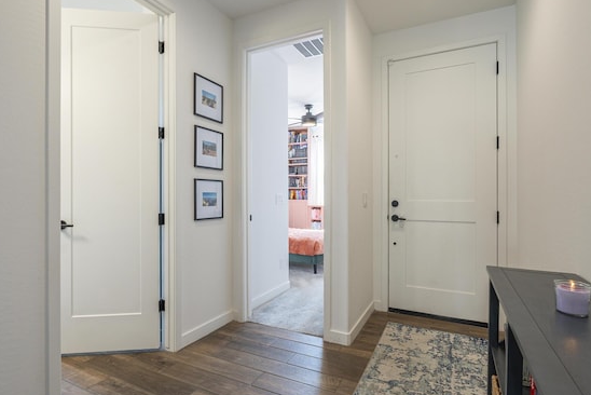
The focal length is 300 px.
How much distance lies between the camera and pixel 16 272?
1.40m

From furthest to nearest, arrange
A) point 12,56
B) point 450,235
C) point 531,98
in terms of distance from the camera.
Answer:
point 450,235
point 531,98
point 12,56

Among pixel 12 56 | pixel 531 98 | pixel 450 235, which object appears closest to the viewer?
pixel 12 56

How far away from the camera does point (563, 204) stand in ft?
4.44

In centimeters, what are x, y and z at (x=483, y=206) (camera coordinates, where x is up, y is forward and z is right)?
(-8, 254, 161)

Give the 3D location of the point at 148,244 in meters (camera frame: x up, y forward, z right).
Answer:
(-0.34, 2.18, -1.05)

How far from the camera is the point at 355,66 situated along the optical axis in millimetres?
2477

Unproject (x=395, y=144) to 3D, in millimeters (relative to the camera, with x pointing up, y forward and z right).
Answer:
(508, 2896, 959)

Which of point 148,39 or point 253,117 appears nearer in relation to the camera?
point 148,39

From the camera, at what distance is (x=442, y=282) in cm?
270

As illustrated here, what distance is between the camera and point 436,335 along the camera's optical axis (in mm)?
2358

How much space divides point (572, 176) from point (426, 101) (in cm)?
171

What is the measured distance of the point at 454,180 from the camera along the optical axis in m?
2.66

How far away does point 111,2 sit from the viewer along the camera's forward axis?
2668mm

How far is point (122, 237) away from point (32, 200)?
733 mm

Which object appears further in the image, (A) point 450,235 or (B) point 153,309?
(A) point 450,235

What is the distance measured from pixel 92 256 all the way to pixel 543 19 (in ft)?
10.4

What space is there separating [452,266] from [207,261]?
2140 millimetres

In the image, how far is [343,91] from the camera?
2.28 metres

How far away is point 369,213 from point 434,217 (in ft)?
1.91

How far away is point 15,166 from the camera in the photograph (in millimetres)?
1410

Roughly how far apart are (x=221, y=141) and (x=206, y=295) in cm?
128

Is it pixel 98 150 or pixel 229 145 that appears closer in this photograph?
pixel 98 150
